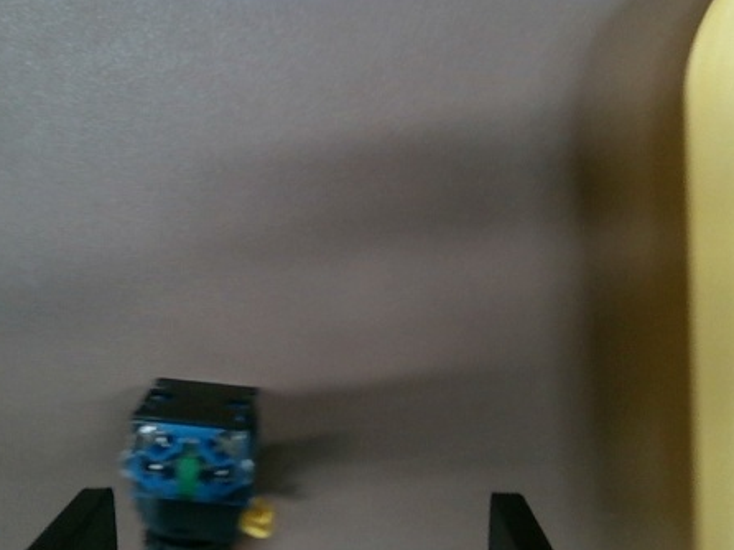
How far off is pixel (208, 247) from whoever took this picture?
19.1cm
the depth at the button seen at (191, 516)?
18.2cm
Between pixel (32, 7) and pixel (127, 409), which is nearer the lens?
pixel (32, 7)
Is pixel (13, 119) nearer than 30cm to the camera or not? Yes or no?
yes
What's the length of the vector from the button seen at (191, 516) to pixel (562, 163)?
14.9cm
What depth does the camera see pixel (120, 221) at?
18.7cm
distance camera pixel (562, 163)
18.8cm
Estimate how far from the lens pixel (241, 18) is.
17.5cm
